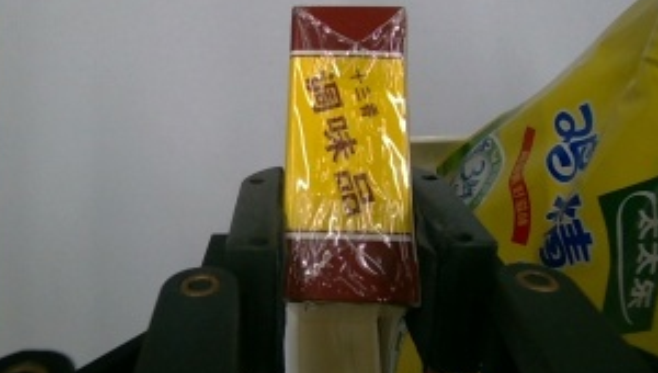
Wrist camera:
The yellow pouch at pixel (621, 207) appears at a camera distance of 10.8 centimeters.
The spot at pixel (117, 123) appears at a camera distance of 25.3 centimeters.
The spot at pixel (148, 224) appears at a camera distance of 24.9 centimeters.
